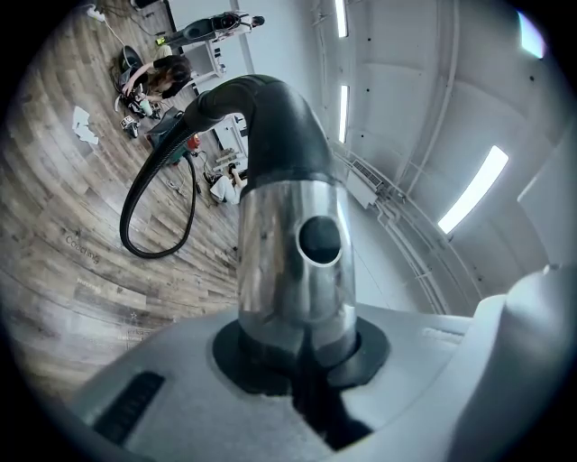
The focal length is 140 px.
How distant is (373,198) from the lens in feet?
8.181

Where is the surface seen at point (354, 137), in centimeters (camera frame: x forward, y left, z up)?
(278.0, -148.9, 220.0)

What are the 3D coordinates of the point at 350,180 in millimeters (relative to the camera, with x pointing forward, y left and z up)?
(3064, -1381, 1173)

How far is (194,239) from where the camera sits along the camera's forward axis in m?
1.241

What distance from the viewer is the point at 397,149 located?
6.618 ft

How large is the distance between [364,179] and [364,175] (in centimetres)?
7.6

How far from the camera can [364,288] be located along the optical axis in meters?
2.136

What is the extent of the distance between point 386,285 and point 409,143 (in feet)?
8.140

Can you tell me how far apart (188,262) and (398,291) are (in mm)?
3102

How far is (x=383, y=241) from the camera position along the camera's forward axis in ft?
8.373

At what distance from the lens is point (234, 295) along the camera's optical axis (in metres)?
1.623

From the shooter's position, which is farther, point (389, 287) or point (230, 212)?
point (230, 212)

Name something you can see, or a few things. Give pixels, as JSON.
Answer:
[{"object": "metal tube", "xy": [293, 263]}]

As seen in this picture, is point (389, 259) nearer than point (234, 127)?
No

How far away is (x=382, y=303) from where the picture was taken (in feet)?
6.320

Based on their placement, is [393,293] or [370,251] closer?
[393,293]

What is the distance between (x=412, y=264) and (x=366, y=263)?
32.55 inches

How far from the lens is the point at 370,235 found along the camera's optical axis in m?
2.670
